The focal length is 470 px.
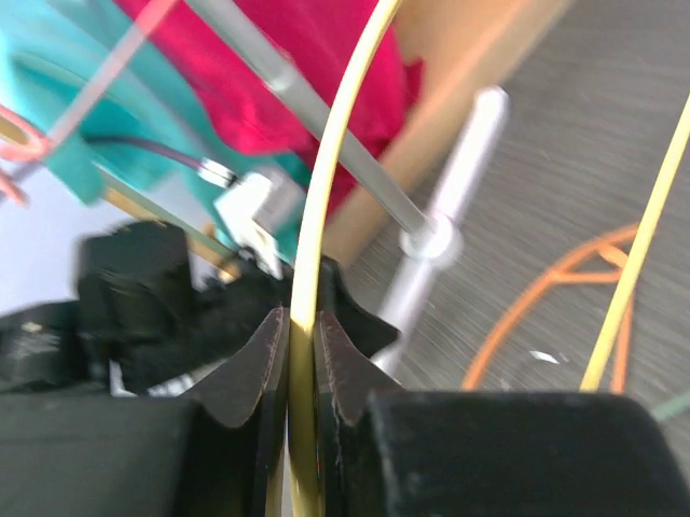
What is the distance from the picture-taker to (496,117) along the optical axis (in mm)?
522

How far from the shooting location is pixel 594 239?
0.41 meters

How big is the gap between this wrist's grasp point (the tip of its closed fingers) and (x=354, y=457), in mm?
102

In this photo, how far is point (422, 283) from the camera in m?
0.48

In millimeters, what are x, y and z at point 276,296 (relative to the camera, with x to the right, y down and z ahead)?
(-49, 27, 326)

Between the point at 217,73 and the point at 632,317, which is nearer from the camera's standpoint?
the point at 217,73

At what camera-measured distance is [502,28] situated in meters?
0.53

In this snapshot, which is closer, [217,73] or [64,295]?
[217,73]

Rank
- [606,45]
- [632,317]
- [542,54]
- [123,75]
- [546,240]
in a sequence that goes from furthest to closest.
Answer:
[542,54] > [606,45] > [546,240] > [632,317] > [123,75]

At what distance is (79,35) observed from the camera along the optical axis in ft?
0.88

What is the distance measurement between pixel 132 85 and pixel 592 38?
1.558 feet

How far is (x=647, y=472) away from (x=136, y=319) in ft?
0.92

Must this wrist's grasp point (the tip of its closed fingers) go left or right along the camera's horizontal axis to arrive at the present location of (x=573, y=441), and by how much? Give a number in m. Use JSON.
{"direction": "right", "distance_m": 0.031}

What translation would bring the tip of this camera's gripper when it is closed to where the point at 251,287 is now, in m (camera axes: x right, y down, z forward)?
(-0.052, 0.001, 0.181)

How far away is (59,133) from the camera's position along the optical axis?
256 millimetres

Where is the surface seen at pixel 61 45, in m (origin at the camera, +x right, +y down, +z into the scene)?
(-0.162, -0.122, 0.254)

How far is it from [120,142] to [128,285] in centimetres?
14.5

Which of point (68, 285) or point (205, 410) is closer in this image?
point (205, 410)

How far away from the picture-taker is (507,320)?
42.1 cm

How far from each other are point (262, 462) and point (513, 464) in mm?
54

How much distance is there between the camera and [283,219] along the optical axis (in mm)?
337

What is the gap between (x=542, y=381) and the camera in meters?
0.39

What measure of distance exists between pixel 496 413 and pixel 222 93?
35.6cm

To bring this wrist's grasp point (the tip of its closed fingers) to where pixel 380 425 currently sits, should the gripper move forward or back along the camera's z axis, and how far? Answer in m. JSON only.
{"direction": "back", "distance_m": 0.112}

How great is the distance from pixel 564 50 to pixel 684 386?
1.221 feet

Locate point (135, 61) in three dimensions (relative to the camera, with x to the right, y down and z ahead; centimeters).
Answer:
(-15.3, -14.3, 32.9)

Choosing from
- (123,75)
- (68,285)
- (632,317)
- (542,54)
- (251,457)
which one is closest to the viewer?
(251,457)
